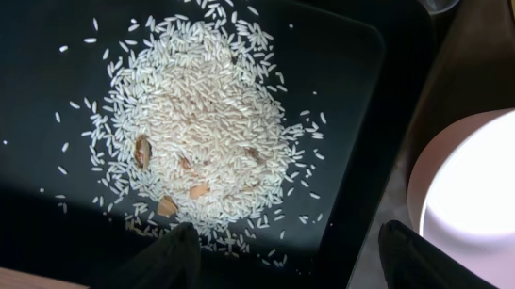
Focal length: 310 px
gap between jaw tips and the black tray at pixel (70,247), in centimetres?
16.1
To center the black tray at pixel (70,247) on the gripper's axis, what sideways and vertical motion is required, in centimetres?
13.0 left; 7.2 down
